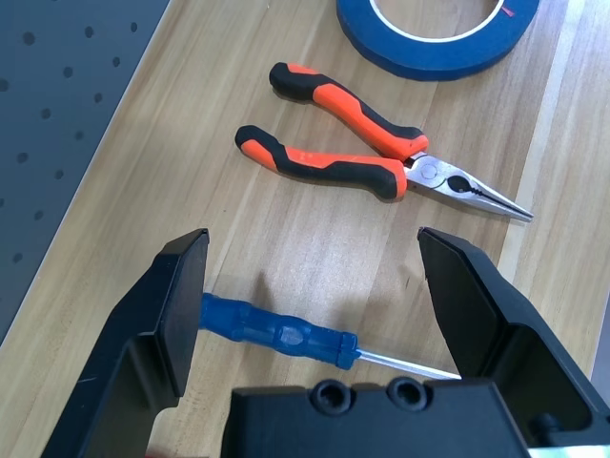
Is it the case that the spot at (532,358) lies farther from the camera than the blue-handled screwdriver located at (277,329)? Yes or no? No
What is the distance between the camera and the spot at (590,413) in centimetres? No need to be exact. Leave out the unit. 6
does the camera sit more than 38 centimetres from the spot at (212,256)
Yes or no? No
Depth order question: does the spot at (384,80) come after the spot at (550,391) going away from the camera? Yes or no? Yes
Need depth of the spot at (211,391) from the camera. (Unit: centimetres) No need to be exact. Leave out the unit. 20
